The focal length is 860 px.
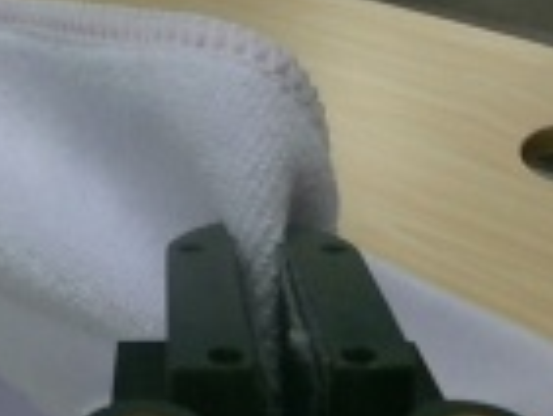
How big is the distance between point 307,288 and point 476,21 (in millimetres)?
1800

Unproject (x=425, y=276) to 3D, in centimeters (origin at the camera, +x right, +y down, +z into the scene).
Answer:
(6.3, 3.0, 37.6)

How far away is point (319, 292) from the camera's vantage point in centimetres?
9.2

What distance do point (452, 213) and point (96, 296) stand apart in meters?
0.31

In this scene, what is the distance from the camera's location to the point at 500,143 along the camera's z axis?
17.47 inches

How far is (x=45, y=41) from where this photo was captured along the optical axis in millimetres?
157

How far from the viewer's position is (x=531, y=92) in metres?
0.47

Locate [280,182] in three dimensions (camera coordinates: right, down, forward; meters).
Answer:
(0.000, -0.003, 0.119)

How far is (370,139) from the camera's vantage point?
1.499 feet

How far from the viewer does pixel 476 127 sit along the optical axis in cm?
45.6

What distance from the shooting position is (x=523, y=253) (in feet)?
1.25

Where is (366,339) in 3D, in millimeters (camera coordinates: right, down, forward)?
(8, 12, 82)

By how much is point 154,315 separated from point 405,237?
0.962ft

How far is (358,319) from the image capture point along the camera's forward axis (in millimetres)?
86

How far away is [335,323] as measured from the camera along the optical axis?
8.5 cm
